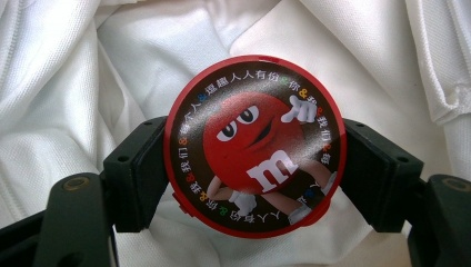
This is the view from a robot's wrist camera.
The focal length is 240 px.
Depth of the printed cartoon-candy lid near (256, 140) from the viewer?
~7.3 centimeters

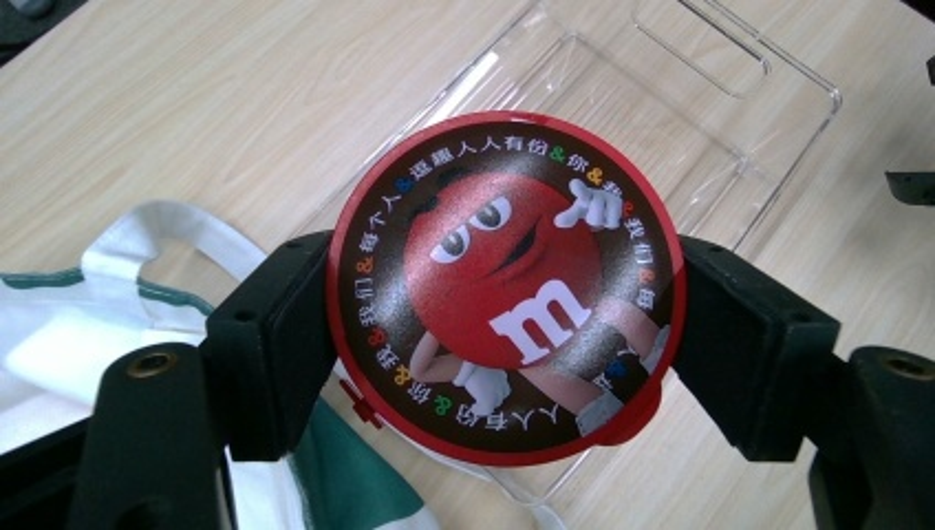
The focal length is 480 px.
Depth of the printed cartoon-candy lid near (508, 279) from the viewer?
~7.4 centimeters

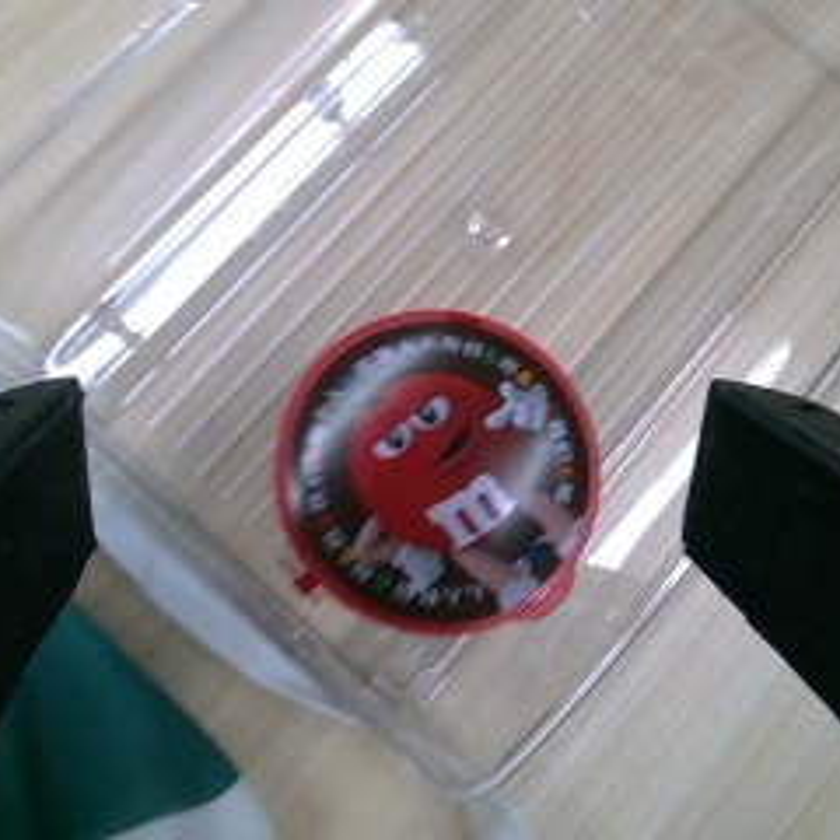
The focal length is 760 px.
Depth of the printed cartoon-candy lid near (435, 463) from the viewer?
~14.8 centimeters

